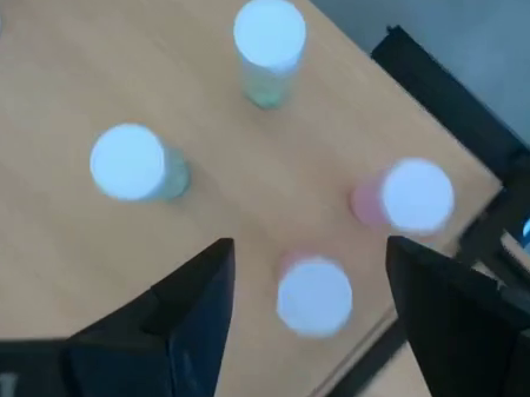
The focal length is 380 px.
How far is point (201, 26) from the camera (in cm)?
19.9
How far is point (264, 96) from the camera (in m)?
0.179
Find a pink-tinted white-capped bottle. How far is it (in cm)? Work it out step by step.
Location: (316, 296)
Opposite edges: (278, 295), (351, 295)
Apparent size = 351 − 278 = 73 px
Actual size ≈ 2.5 cm
Depth = focal length × actual size ÷ apparent size = 380 × 2.5 ÷ 73 = 13.0 cm
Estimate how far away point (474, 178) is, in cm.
19.9
